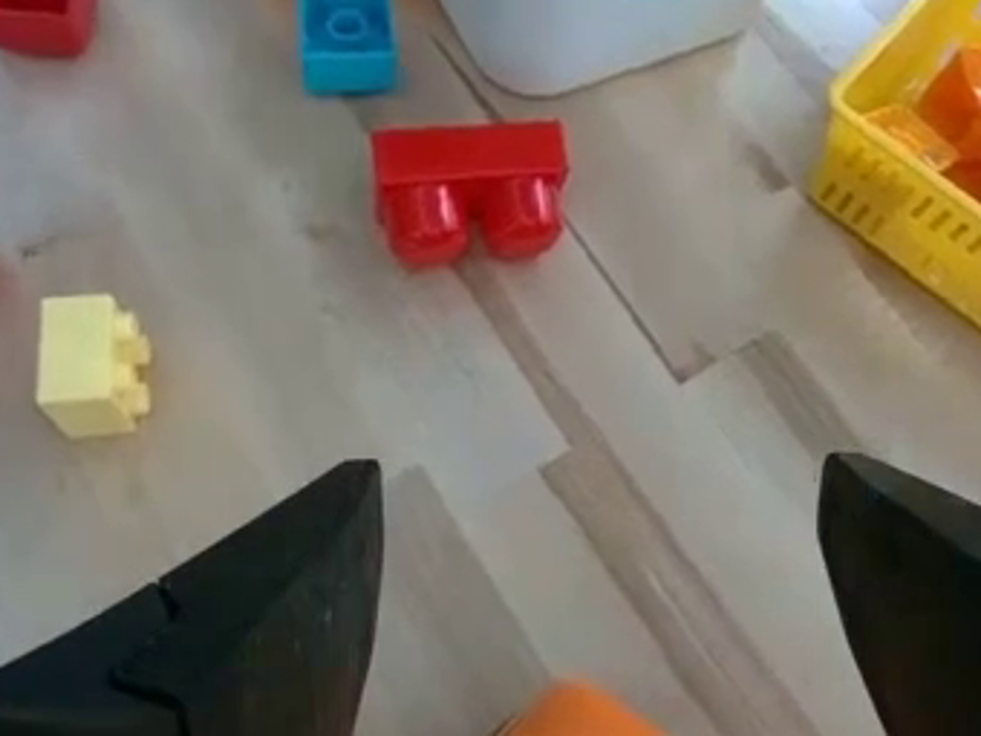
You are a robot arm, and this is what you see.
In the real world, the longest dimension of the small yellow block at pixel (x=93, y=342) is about 0.040m.
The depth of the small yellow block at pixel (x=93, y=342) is 0.262m.
